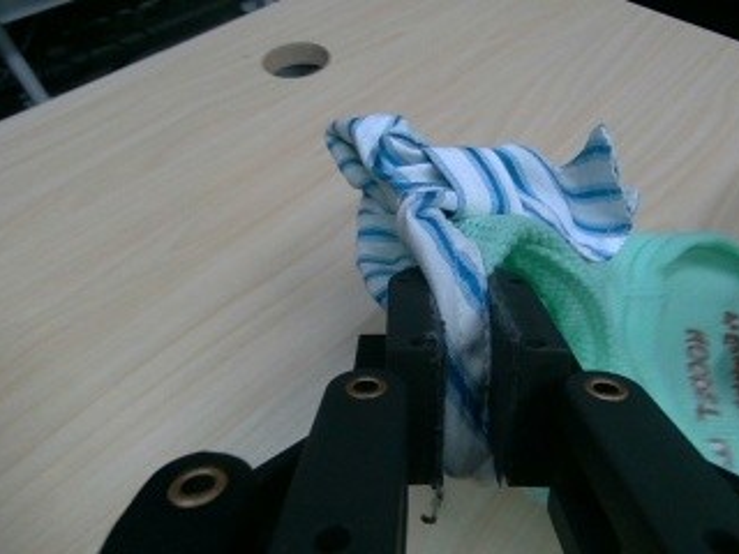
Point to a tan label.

I can't tell, because I don't see any tan label.

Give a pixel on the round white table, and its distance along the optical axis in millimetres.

This photo doesn't show any round white table.

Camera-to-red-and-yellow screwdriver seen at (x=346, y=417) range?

I can't see the red-and-yellow screwdriver here.

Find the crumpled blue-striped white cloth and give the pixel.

(x=442, y=197)

